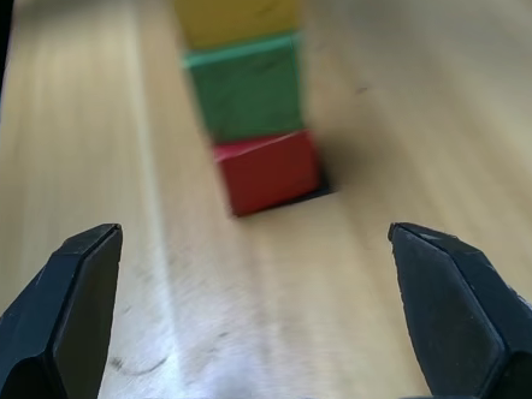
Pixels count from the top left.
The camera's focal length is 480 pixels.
**Quick check: how far is the green block @ (246,83) from the red block @ (267,171)?**
44 mm

**In this picture, how far from the camera is the green block @ (246,83)?**
160 mm

**Determine the physical width of the green block @ (246,83).**
35 mm

**I need the width of the red block @ (267,171).**
38 mm

**Find the depth of the red block @ (267,171).**
193 mm

